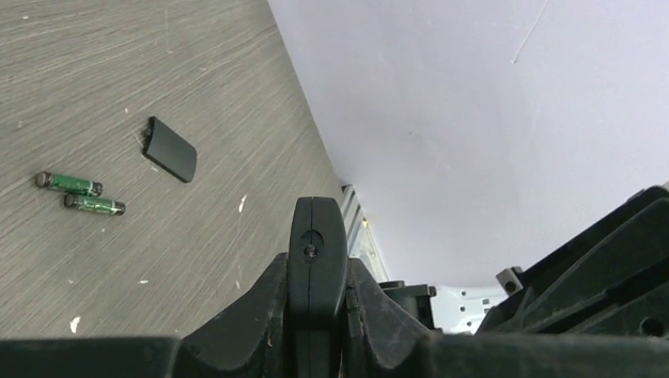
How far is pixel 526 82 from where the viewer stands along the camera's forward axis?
0.684m

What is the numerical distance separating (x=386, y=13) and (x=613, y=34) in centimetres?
30.9

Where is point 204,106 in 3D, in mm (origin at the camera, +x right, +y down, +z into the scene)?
(-133, -84, 471)

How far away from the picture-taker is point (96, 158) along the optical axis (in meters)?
0.332

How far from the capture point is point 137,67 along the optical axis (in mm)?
393

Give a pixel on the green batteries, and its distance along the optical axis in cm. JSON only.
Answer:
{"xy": [71, 179], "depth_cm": 29.7}

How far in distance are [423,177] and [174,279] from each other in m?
0.505

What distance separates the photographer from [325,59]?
71.9cm

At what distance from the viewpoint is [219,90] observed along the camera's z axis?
50.7 cm

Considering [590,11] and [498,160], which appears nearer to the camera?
[590,11]

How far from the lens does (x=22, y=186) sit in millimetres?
276

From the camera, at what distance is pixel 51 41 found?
0.318m

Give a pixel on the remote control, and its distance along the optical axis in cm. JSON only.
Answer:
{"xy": [316, 258], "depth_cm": 10.4}

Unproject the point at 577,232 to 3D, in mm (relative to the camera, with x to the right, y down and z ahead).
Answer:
(405, 73, 774)

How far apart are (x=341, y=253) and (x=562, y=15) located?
0.662 m

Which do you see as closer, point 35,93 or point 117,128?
point 35,93

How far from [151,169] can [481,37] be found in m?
0.502

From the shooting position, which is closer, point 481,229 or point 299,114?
point 299,114

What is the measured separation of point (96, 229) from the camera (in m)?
0.318
